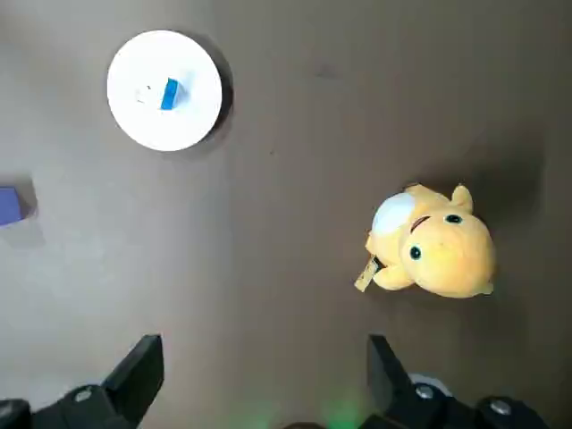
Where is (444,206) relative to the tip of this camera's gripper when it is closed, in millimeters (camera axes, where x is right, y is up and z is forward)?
(217, 67, 300)

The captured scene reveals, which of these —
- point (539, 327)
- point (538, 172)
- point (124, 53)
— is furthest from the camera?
point (539, 327)

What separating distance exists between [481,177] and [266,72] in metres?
0.406

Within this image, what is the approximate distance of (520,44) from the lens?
55.4 centimetres

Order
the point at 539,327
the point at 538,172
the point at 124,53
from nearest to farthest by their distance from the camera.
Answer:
the point at 124,53 < the point at 538,172 < the point at 539,327

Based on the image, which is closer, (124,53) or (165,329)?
(124,53)

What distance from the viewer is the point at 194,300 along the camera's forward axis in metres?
0.640

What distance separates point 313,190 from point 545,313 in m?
0.499

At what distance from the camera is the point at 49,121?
576 millimetres

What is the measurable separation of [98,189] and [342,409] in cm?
62.3

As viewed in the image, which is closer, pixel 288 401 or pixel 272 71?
pixel 272 71

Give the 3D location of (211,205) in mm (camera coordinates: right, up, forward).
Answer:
(-132, 19, 605)

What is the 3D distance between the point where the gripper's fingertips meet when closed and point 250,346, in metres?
0.543

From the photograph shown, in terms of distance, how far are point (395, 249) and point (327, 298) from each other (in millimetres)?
193

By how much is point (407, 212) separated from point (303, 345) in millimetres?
335

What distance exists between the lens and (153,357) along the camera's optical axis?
0.423 feet

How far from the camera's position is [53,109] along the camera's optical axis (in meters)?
0.572

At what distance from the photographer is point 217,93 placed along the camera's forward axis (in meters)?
0.552

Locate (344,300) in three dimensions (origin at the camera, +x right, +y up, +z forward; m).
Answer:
(0.106, -0.157, 0.640)

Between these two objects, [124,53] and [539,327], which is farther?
[539,327]

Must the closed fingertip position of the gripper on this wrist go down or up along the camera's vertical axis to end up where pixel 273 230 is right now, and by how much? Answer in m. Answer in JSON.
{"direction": "up", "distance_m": 0.030}

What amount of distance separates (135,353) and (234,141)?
495 mm

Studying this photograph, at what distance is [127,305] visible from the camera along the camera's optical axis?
642 mm

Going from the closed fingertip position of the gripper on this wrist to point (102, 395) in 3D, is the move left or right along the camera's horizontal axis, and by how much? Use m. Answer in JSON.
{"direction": "left", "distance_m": 0.043}

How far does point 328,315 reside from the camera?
646 millimetres

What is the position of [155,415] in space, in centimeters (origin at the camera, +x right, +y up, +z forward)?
(-26.3, -40.0, 68.9)

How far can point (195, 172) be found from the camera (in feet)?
1.948
